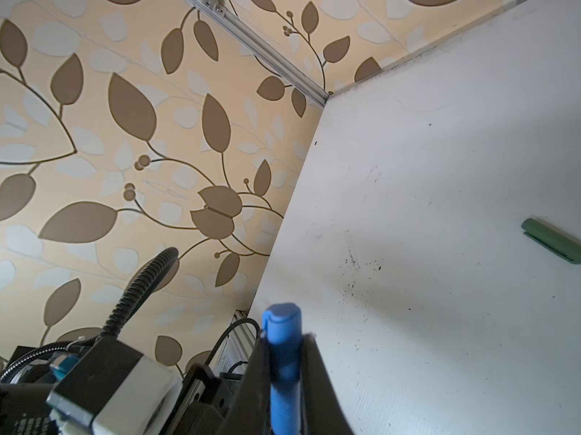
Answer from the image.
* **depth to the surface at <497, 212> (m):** 0.307
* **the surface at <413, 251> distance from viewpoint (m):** 0.379
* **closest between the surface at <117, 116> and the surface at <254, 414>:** surface at <254, 414>
